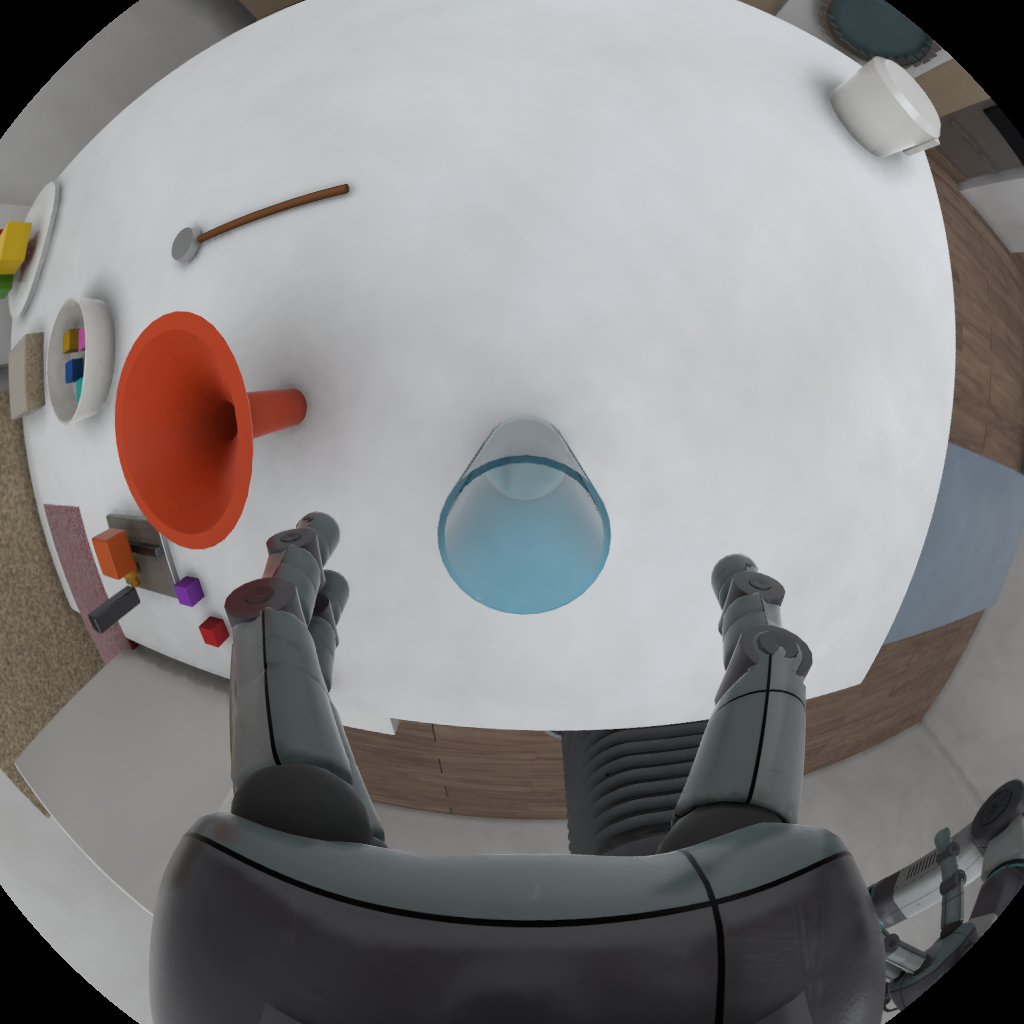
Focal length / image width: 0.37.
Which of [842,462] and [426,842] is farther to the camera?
[426,842]

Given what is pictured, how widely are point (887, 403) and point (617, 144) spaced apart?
32.6 cm

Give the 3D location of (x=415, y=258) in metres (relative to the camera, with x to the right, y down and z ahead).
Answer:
(-0.066, -0.173, 0.215)

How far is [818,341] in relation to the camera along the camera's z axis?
0.216 meters

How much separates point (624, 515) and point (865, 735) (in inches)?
127.30

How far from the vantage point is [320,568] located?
103 millimetres

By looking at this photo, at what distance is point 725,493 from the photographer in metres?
0.263

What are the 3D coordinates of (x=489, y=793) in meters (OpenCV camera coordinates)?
(-0.117, 1.465, 1.611)

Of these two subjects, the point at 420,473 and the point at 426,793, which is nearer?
the point at 420,473

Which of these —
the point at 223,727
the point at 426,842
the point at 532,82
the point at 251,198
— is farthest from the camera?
the point at 426,842

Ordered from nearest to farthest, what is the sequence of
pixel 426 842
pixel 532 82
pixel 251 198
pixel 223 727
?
pixel 532 82 → pixel 251 198 → pixel 223 727 → pixel 426 842

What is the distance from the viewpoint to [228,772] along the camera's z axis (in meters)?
0.264

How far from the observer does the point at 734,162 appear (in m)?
0.171

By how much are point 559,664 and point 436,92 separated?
1.636 ft

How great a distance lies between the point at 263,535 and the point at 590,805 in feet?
2.306

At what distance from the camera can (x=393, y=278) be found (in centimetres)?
22.1

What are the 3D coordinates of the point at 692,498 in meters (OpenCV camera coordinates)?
(0.136, -0.010, 0.266)

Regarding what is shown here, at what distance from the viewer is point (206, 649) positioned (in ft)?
1.155

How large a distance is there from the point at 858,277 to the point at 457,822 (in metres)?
2.572

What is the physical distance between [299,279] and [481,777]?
1.989 m

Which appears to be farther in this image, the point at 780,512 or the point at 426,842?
the point at 426,842

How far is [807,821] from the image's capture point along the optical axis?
4.333 ft

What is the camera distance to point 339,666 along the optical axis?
13.29 inches
